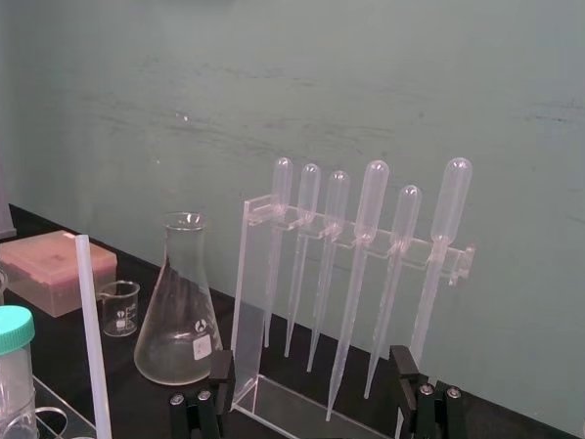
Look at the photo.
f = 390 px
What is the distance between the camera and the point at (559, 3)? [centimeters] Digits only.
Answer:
49.4
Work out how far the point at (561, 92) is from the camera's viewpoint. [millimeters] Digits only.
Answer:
509
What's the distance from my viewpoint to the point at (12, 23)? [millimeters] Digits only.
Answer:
1086
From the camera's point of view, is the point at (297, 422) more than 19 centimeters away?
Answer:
Yes
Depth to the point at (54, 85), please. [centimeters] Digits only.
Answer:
105.3
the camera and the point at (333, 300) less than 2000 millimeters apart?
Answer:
Yes
